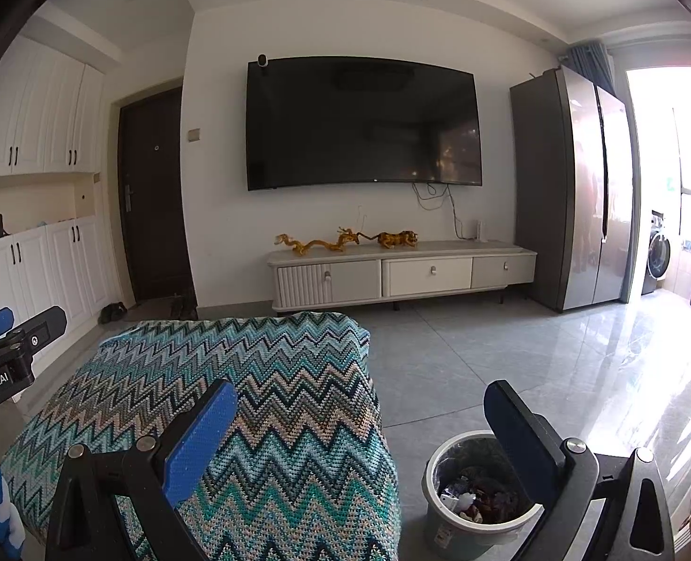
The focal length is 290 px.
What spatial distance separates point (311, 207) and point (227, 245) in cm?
60.3

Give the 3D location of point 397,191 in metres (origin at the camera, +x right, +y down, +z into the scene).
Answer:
(0.337, -0.599, 1.856)

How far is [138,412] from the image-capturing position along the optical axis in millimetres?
327

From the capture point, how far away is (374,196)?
6.037 feet

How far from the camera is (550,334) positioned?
137.4 centimetres

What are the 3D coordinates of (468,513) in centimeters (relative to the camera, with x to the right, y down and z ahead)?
(24.2, 46.4, 40.2)

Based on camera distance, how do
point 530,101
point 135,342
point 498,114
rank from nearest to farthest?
point 135,342 < point 530,101 < point 498,114

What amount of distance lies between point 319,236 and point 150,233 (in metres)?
1.73

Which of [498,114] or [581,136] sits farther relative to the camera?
[498,114]

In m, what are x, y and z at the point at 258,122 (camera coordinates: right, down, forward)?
(-0.544, -0.983, 1.554)

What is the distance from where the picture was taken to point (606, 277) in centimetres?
158.8

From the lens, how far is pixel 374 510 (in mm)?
206

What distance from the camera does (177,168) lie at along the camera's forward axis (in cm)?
214.6

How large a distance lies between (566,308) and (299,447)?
6.706 feet

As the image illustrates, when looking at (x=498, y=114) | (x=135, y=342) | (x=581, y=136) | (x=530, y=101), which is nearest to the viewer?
(x=135, y=342)

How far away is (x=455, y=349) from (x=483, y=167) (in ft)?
4.60

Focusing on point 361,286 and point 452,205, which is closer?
point 361,286

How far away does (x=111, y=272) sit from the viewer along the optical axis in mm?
2072

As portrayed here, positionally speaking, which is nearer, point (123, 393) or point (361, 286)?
point (123, 393)

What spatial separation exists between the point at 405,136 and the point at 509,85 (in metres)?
1.16

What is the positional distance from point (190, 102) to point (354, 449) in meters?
2.17

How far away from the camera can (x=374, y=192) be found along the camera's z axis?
6.012 ft

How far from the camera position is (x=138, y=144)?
2.03 metres
